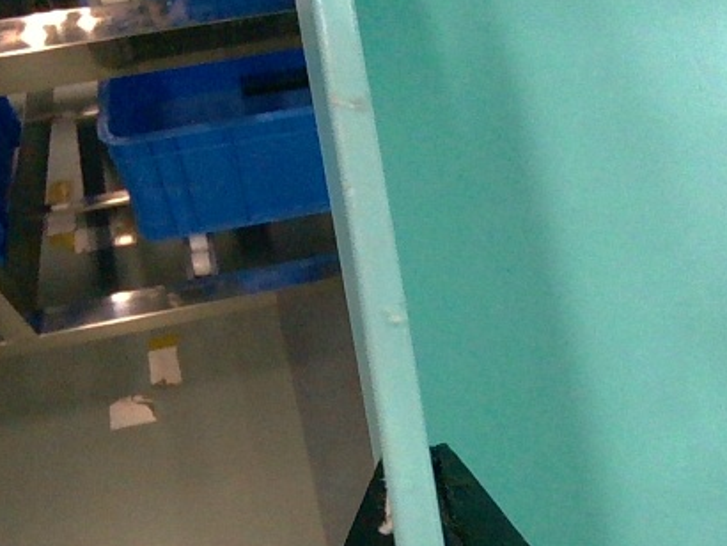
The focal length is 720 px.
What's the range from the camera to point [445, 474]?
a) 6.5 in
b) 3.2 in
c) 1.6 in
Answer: b) 3.2 in
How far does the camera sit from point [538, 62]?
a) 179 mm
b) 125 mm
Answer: a) 179 mm
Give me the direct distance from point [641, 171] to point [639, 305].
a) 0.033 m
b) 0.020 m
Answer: a) 0.033 m
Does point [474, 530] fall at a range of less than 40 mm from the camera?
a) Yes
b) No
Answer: b) No
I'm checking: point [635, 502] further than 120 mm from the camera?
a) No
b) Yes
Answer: b) Yes
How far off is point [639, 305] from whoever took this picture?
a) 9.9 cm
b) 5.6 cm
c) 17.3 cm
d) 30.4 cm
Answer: c) 17.3 cm
